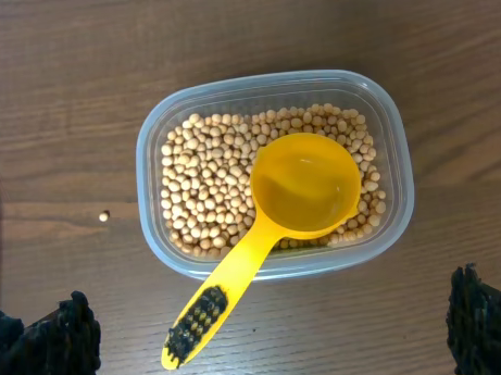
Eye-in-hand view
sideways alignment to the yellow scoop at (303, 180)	2.6 cm right.
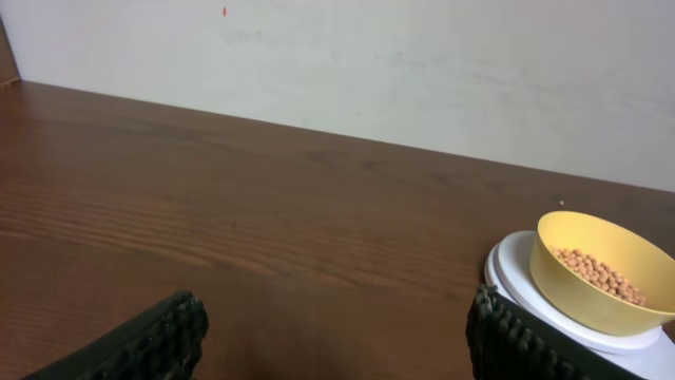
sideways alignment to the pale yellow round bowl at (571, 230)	23.2 cm right.
